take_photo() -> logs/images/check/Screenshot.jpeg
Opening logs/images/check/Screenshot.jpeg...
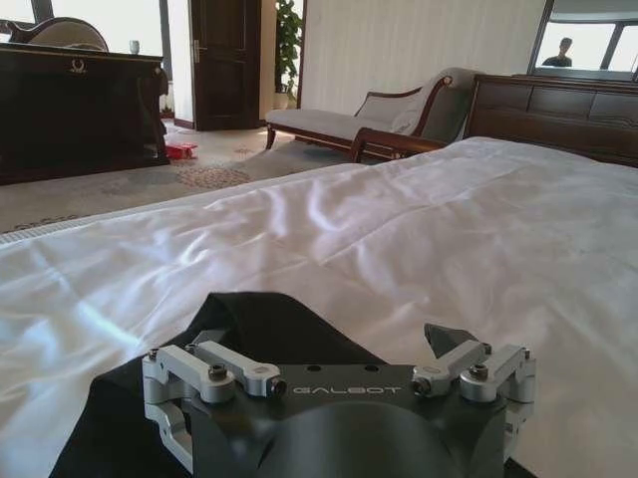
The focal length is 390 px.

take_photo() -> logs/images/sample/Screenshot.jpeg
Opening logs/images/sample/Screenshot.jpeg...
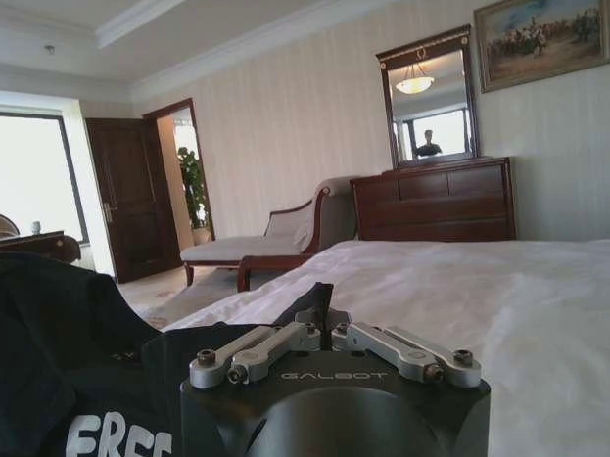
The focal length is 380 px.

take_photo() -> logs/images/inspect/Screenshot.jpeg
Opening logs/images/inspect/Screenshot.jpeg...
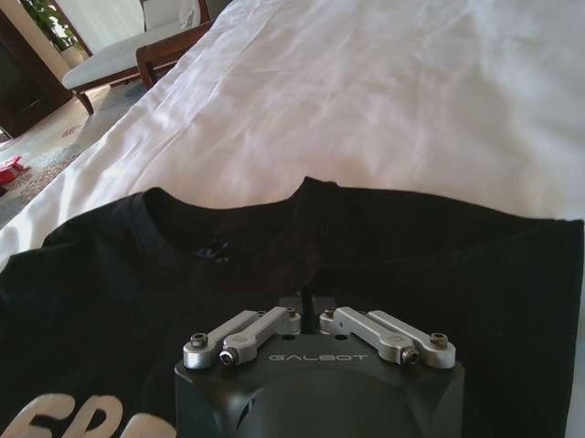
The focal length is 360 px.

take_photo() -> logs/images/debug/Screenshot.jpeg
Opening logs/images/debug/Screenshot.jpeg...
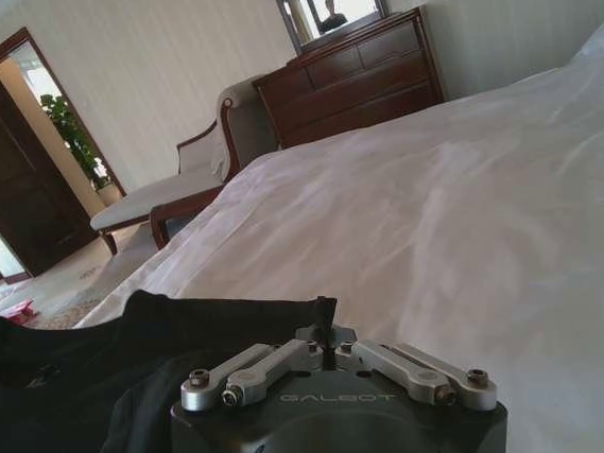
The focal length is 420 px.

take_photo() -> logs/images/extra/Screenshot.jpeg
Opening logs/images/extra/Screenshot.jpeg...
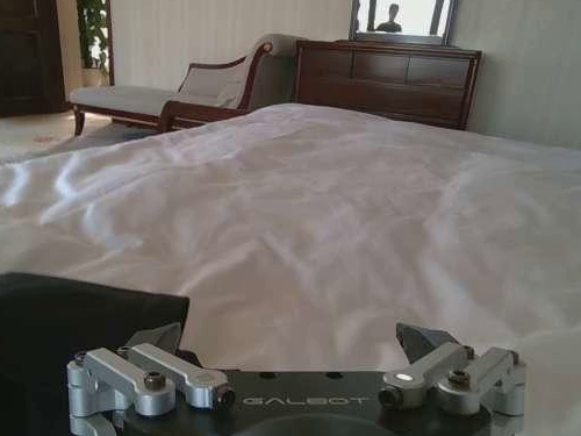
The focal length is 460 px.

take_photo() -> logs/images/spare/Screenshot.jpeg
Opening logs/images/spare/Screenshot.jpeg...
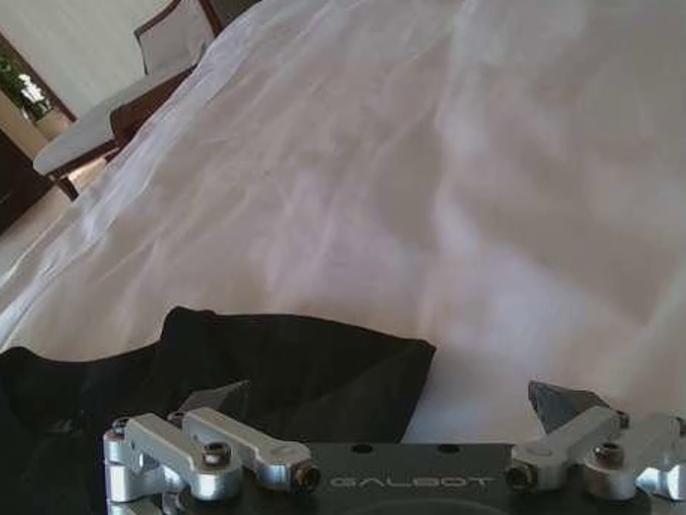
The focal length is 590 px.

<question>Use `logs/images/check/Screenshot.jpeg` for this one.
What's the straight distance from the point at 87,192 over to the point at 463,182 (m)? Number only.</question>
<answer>2.40</answer>
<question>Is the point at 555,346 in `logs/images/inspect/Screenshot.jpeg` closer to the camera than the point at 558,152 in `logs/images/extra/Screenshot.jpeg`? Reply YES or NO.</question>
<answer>YES</answer>
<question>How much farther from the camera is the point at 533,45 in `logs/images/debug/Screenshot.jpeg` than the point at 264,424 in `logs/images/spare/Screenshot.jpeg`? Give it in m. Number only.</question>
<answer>2.39</answer>
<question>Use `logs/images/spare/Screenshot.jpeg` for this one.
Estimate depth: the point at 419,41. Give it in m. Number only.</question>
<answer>0.55</answer>
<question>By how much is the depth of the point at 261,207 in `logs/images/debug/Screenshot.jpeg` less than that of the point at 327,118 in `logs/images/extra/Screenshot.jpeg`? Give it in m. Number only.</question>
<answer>0.45</answer>
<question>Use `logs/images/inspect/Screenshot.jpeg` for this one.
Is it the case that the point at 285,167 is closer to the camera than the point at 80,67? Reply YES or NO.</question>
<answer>YES</answer>
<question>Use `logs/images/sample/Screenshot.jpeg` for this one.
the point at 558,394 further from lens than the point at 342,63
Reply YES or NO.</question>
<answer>NO</answer>
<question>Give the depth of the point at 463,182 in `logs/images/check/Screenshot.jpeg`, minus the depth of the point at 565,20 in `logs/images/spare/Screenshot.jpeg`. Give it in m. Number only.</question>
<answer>0.40</answer>
